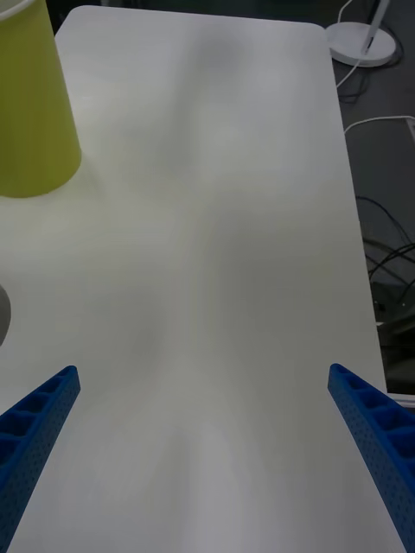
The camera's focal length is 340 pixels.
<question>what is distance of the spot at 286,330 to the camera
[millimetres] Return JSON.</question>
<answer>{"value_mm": 418}</answer>
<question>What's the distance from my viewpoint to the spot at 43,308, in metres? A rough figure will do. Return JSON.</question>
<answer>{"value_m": 0.42}</answer>
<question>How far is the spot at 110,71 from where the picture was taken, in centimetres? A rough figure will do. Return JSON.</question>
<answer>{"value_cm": 68}</answer>
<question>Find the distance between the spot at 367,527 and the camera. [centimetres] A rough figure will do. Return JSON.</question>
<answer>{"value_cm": 32}</answer>
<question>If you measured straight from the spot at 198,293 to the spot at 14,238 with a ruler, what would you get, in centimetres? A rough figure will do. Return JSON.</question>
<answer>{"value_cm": 27}</answer>
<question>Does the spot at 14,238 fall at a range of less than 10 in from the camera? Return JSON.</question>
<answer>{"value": false}</answer>
